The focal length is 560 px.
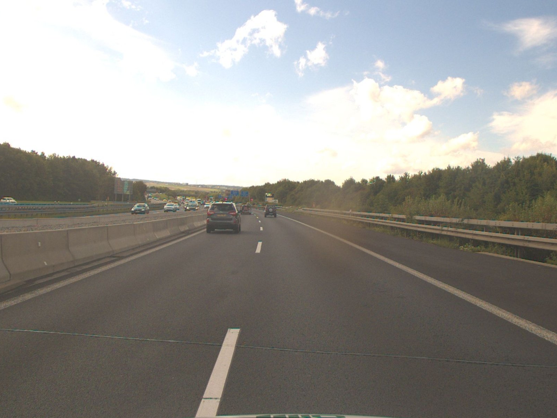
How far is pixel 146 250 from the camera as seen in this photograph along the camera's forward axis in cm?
1925

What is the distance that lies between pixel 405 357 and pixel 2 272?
800 centimetres

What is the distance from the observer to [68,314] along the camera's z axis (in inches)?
308

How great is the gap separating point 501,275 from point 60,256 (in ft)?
34.2

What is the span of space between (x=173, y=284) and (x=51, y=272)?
3.42m

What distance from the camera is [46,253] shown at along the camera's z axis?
42.0 ft

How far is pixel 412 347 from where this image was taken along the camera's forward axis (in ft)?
20.6

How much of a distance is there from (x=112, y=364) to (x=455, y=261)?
1268 centimetres

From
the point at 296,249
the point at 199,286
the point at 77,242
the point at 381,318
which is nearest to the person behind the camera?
the point at 381,318

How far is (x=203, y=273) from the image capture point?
508 inches

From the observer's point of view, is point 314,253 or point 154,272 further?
point 314,253

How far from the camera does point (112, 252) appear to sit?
17577 mm

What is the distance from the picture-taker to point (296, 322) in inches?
297

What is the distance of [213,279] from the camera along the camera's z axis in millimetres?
11769

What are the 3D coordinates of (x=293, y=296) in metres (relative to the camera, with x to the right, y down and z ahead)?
(0.25, 1.41, 9.51)

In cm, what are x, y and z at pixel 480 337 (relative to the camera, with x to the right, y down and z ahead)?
(241, 146, 675)

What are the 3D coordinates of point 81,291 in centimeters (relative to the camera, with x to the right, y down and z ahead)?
(-354, 141, 1006)

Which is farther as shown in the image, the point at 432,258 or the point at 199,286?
the point at 432,258

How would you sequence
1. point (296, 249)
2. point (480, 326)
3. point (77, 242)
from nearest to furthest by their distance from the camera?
point (480, 326), point (77, 242), point (296, 249)

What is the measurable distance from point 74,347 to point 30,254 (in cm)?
673

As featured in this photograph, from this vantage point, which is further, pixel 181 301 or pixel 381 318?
pixel 181 301

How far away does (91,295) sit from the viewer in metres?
9.63

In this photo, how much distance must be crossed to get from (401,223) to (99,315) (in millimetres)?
27475
